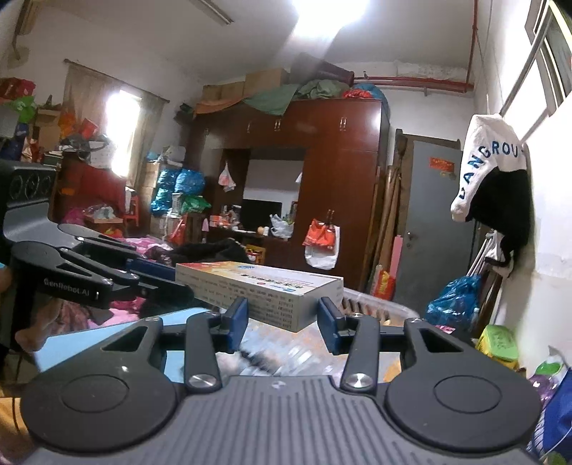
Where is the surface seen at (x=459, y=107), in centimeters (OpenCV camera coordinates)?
(208.3, -156.0, 235.2)

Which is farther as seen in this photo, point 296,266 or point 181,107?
point 181,107

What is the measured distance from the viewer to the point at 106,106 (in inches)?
103.67

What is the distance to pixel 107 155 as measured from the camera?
100.75 inches

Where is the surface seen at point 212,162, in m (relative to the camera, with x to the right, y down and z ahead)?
(-0.942, -1.023, 3.370)

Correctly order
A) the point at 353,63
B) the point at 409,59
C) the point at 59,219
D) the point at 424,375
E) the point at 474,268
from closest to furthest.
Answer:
the point at 424,375 < the point at 474,268 < the point at 59,219 < the point at 409,59 < the point at 353,63

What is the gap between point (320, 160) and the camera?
263.9 centimetres

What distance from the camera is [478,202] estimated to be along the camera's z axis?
995mm

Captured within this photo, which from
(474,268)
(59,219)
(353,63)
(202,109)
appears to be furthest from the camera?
(202,109)

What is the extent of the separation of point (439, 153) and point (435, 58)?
4.090 feet

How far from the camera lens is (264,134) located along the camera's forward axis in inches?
117.12

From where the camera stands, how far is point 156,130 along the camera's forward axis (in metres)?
3.451

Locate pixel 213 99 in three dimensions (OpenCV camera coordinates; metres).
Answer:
(-1.003, -2.023, 3.414)

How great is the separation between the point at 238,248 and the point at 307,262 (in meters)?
1.173

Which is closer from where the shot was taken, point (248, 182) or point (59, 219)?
point (59, 219)

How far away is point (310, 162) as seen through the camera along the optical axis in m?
2.698

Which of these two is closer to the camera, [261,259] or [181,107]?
[261,259]

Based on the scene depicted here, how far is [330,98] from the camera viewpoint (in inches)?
101.27

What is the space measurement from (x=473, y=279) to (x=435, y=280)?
3.341 ft

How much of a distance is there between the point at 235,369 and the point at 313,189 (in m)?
2.535

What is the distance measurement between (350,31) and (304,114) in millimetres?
1196

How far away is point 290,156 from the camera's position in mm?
3128

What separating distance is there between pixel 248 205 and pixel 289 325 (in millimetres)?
3296
